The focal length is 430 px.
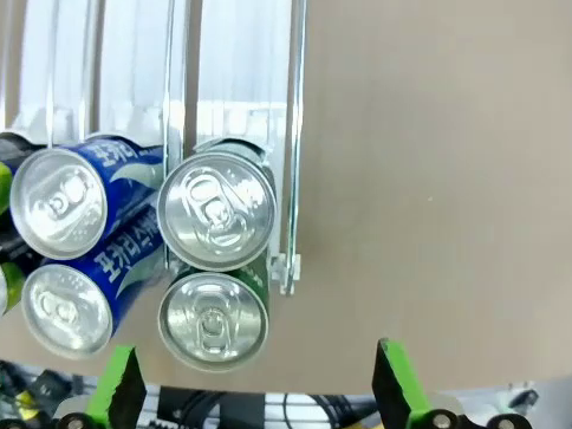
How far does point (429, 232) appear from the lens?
33.3 centimetres

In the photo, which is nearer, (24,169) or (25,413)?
(24,169)

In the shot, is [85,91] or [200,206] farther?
[85,91]

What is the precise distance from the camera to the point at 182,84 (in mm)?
296

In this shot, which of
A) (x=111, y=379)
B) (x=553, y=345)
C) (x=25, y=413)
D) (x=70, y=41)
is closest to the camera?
(x=111, y=379)

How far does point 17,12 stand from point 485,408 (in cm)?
72.6

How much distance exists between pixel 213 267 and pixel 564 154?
1.042 feet

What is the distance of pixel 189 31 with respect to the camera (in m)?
0.29

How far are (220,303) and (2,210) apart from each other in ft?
0.45

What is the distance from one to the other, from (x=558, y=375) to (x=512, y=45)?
336 millimetres

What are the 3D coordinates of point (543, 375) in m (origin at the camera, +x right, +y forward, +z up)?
(0.271, 0.374, -0.167)

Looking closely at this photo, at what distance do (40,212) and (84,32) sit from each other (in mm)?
178

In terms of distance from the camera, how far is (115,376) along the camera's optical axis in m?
0.11

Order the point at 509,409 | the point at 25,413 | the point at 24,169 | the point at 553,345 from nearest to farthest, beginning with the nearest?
the point at 24,169
the point at 553,345
the point at 25,413
the point at 509,409

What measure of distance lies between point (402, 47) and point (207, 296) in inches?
9.10

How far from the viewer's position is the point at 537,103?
0.31m

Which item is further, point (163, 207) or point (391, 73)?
point (391, 73)

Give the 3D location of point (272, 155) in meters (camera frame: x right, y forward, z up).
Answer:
(-0.010, 0.309, 0.043)

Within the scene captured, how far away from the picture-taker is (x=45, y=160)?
0.17m

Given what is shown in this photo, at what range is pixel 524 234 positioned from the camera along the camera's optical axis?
33.6cm

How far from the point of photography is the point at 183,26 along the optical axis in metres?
0.29

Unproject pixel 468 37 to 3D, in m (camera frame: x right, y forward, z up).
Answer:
(0.144, 0.297, 0.139)

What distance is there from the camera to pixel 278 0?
0.28 m
